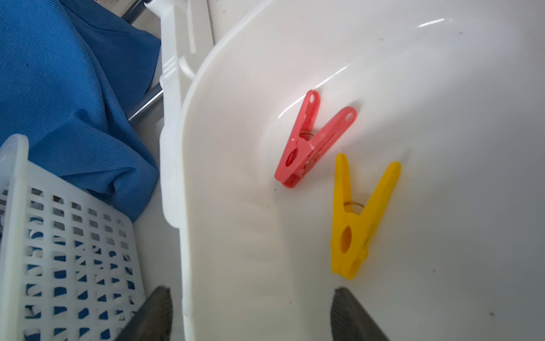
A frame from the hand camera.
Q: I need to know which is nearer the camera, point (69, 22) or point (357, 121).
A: Point (357, 121).
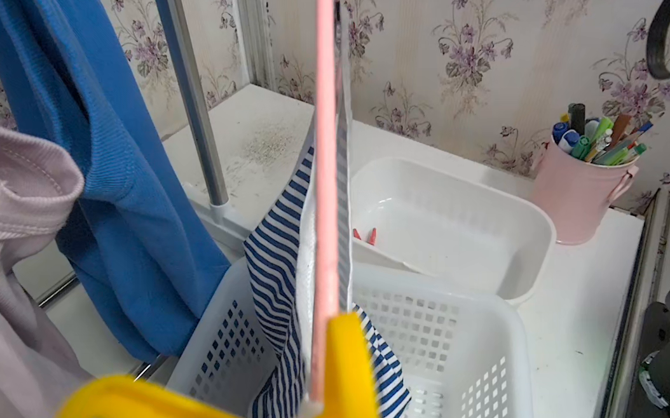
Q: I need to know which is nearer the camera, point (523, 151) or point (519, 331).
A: Point (519, 331).
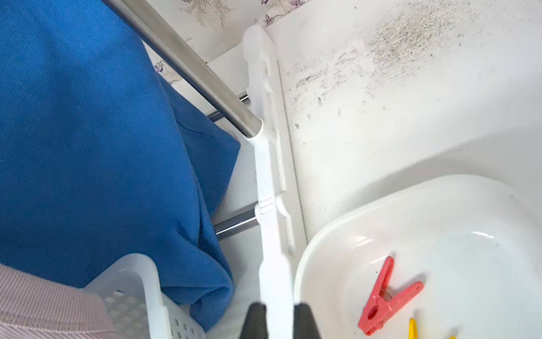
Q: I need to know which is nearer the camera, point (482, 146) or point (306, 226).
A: Point (482, 146).
